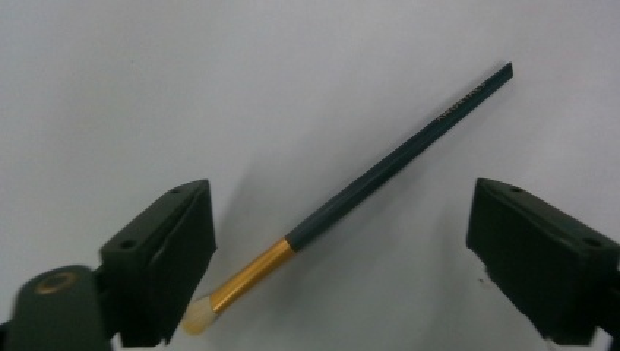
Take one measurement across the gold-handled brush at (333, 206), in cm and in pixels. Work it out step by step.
Actual size ≈ 16.0 cm
Edge pixels: (185, 327), (509, 63)
Size in pixels = √((509 − 185)² + (327 − 63)²) = 418 px
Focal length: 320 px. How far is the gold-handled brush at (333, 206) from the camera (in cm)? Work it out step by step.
Distance = focal length × actual size ÷ size in pixels = 320 × 16.0 ÷ 418 = 12.2 cm
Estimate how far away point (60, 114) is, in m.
0.119
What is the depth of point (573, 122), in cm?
12.4
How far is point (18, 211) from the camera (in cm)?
11.9
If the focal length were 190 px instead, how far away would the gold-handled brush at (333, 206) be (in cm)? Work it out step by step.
Distance = focal length × actual size ÷ size in pixels = 190 × 16.0 ÷ 418 = 7.3 cm
